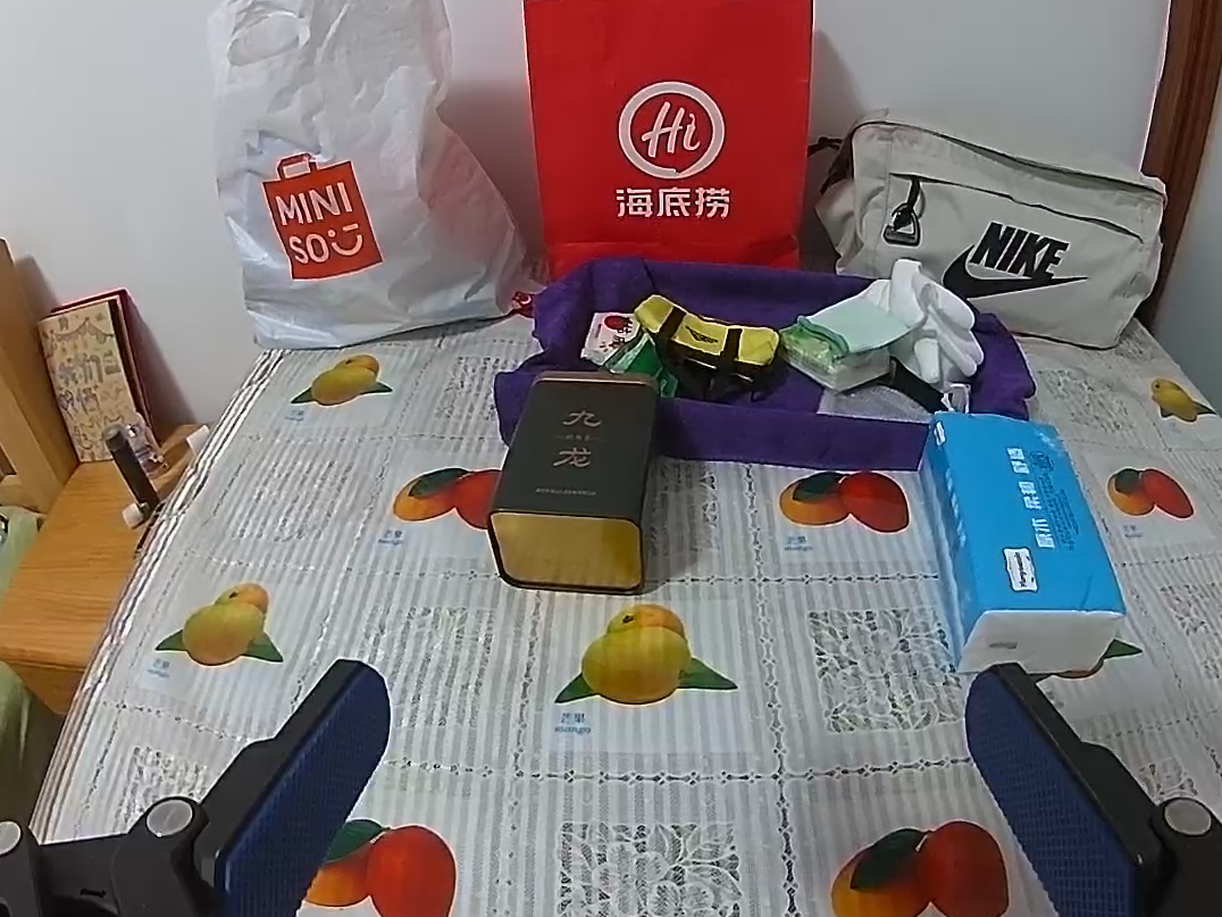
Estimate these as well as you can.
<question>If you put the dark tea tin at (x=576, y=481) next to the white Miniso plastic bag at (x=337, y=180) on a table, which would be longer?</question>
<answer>The white Miniso plastic bag.</answer>
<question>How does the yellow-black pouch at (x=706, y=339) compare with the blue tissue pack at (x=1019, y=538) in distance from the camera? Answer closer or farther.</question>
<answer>Farther.</answer>
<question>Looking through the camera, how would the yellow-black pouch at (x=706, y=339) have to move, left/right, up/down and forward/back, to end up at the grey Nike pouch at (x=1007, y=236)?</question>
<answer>Right by 0.272 m / up by 0.110 m / forward by 0.034 m.</answer>
